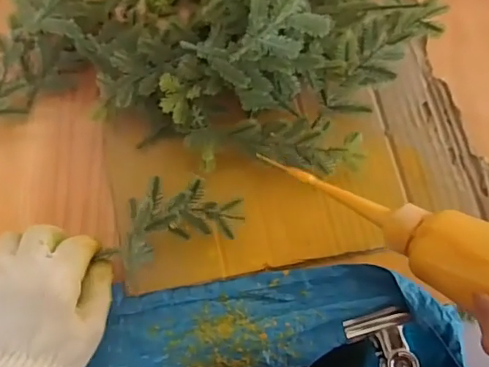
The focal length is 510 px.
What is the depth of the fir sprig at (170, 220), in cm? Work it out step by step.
Opposite edges: (94, 257), (240, 209)
Actual span ~ 11.5 cm
Span in pixels = sqrt((240 - 94)**2 + (257 - 209)**2) = 154 px
Depth = focal length * actual span / span in pixels = 510 * 11.5 / 154 = 38.1 cm
